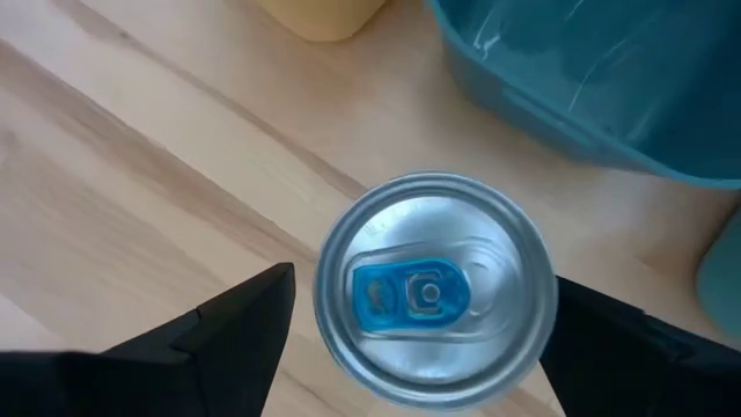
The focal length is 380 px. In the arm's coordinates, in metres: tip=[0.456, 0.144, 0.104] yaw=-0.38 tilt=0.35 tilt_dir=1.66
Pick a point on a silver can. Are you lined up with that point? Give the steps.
Silver can: pixel (435, 295)
Going straight down, the gripper lands at: (407, 274)
Offset right in the image ≈ 0.008 m
Offset up in the image ≈ 0.002 m
Image right, in the arm's axes = (cos(yaw), sin(yaw)) = (cos(-0.38), sin(-0.38)) = (0.929, -0.371)
Image up, in the arm's axes = (-sin(yaw), cos(yaw)) = (0.371, 0.929)
Move = offset right × image right + offset up × image up = 0.008 × (0.929, -0.371) + 0.002 × (0.371, 0.929) = (0.008, -0.001) m
New position = tip + move = (0.456, 0.144) + (0.008, -0.001) = (0.464, 0.143) m
Length of the move = √(0.008² + (-0.001)²) = 0.008 m
Lined up (within 0.02 m)? 0.008 < 0.02, so yes
